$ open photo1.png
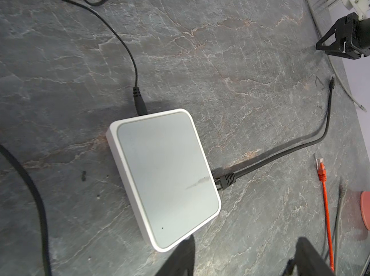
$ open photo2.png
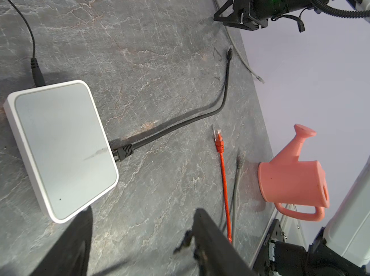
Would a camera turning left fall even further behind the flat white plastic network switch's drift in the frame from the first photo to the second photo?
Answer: no
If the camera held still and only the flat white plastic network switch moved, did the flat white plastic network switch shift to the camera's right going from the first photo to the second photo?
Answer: no
